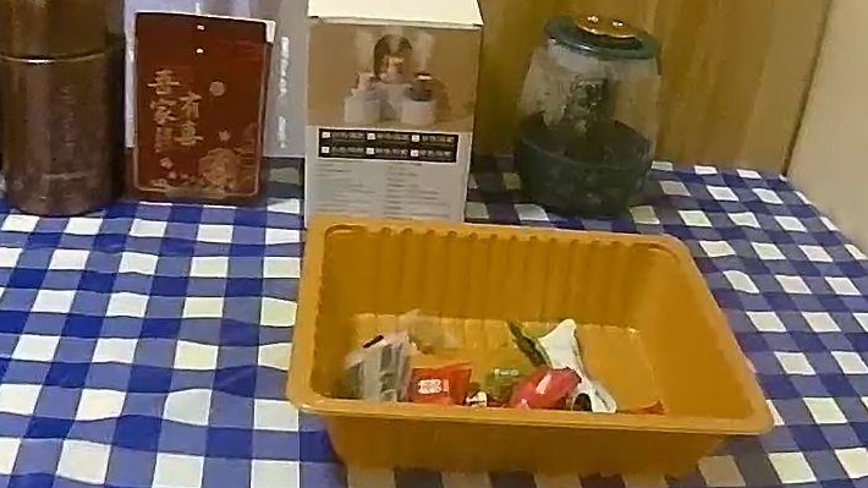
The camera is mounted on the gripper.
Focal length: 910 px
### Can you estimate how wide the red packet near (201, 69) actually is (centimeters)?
10.7 centimeters

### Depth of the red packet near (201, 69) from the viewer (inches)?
27.9 inches

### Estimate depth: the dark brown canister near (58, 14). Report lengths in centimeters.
66.0 centimeters

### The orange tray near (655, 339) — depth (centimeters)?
63.0 centimeters

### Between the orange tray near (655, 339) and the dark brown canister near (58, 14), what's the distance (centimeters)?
51.4 centimeters

